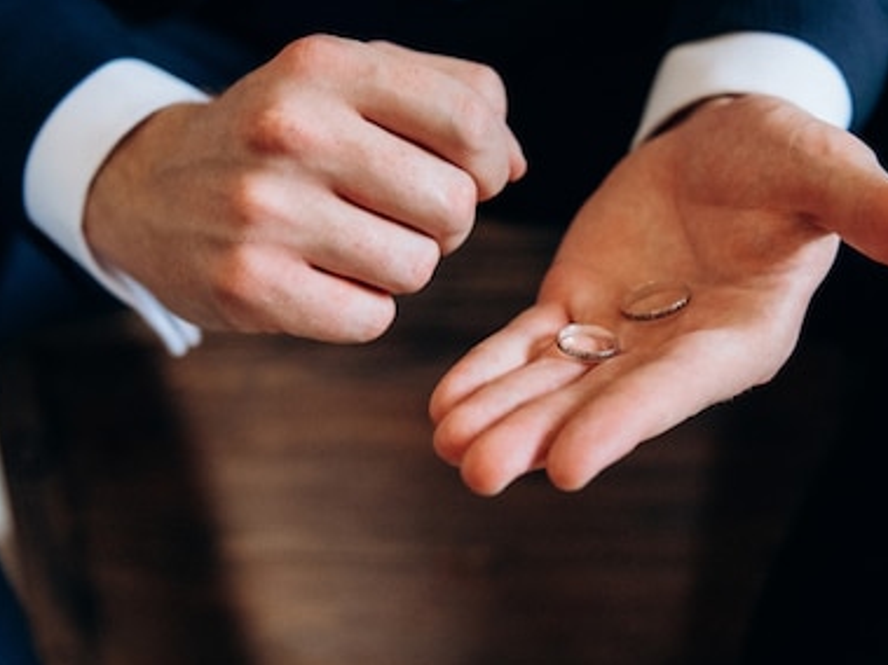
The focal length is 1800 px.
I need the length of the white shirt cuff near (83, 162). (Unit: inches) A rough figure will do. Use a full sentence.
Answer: At full length, the white shirt cuff near (83, 162) measures close to 4 in.
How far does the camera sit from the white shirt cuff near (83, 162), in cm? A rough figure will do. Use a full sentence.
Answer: The z-distance from the camera to the white shirt cuff near (83, 162) is 58 cm.
